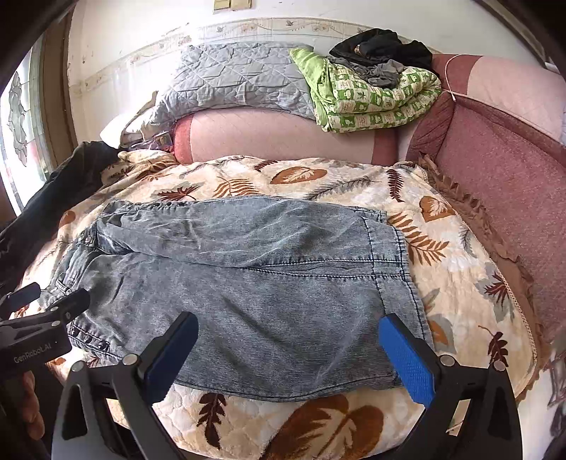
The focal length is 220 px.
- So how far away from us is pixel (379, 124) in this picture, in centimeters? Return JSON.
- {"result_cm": 54.4}
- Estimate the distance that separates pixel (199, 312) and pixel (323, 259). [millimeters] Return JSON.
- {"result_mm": 183}
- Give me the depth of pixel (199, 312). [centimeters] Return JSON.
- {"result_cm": 24.4}
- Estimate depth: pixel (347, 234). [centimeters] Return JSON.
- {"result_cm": 33.6}
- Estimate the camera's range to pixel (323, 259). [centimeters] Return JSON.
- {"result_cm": 30.7}
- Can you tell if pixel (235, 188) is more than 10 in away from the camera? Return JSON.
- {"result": true}
